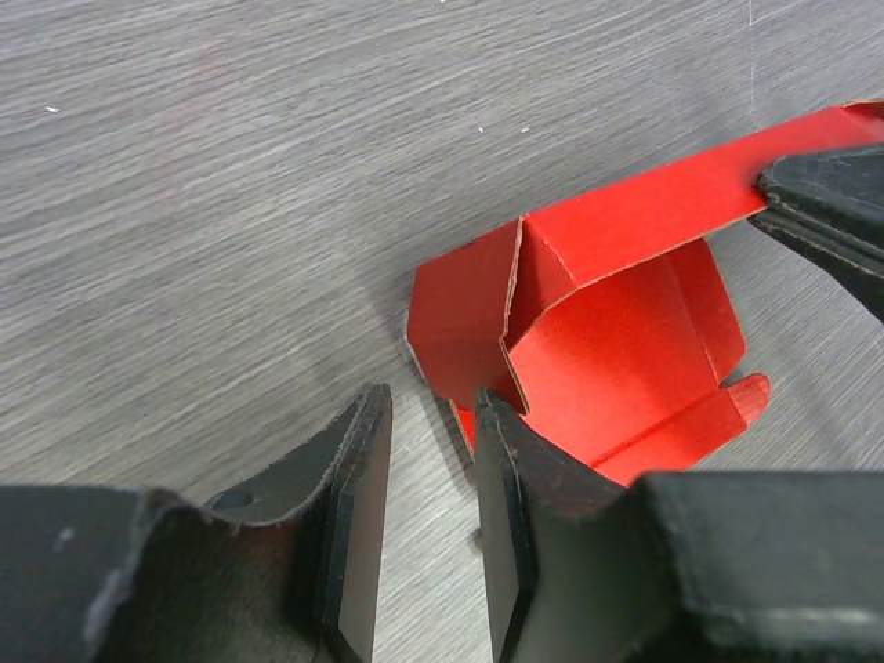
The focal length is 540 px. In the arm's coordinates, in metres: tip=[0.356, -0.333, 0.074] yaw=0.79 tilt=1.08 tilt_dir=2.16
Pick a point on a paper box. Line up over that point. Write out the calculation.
Paper box: at (587, 310)
Where the gripper would land: (379, 407)
Gap right in the picture ≈ 0.089 m
Gap up in the picture ≈ 0.043 m
Picture right, in the arm's axes = (cos(yaw), sin(yaw)) = (cos(0.79), sin(0.79)) = (0.704, 0.710)
Picture up, in the arm's axes = (-sin(yaw), cos(yaw)) = (-0.710, 0.704)
Move = gap right · picture right + gap up · picture up = 0.089 · (0.704, 0.710) + 0.043 · (-0.710, 0.704) = (0.032, 0.093) m
Goal = tip + move = (0.356, -0.333) + (0.032, 0.093) = (0.388, -0.240) m
Distance to move = √(0.032² + 0.093²) = 0.098 m
Lined up before moving (within 0.02 m)? 0.098 ≥ 0.02, so no
